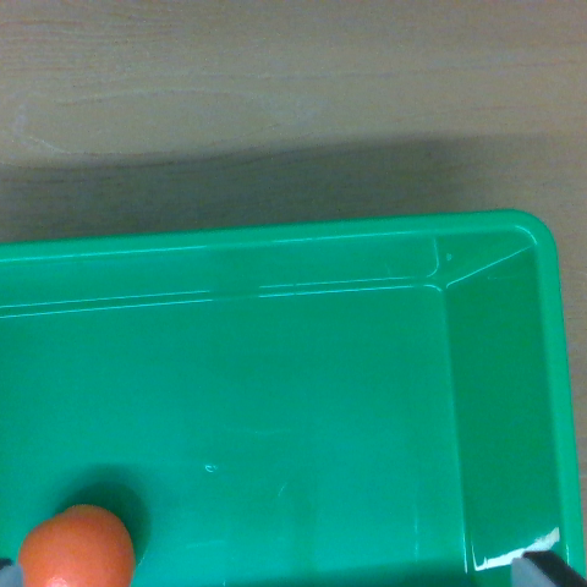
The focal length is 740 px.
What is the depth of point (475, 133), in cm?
53.7
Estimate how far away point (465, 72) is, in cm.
53.9
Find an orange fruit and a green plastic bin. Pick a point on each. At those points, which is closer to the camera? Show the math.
Orange fruit: pixel (81, 547), depth ≈ 45.3 cm
Green plastic bin: pixel (325, 404), depth ≈ 52.3 cm
Depths: 45.3 < 52.3
Answer: orange fruit
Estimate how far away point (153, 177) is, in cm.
53.1
